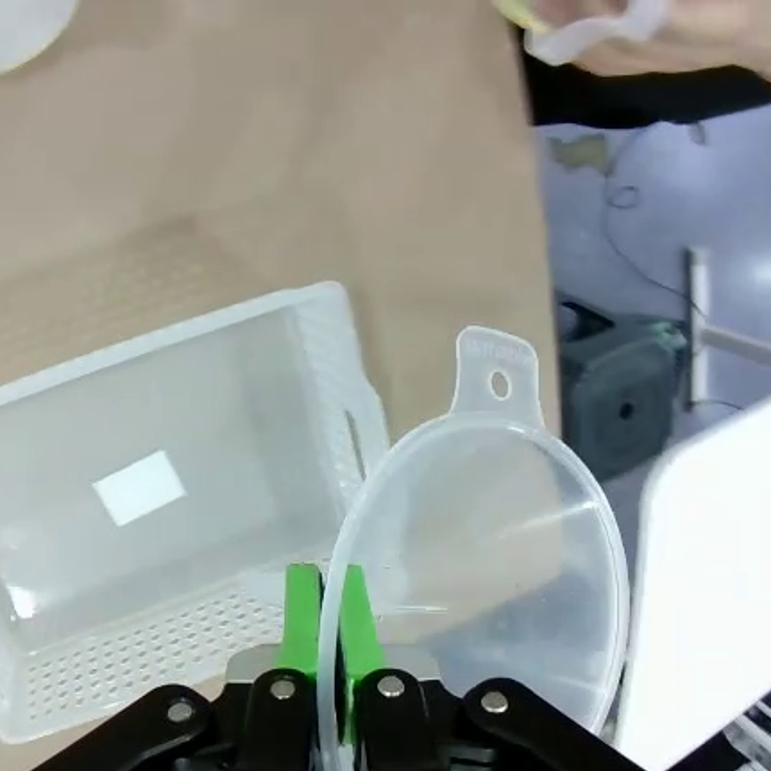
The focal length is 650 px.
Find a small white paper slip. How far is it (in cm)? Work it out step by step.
Location: (138, 485)
Opposite edges: (105, 506), (175, 471)
Apparent span = √((175 - 105)² + (506 - 471)²) = 78 px
Actual span ≈ 5.3 cm
Distance from the camera = focal length · actual span / apparent span = 650 · 5.3 / 78 = 44.2 cm
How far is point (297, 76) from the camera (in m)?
0.35
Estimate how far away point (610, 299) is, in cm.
154.4
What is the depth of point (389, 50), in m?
0.36
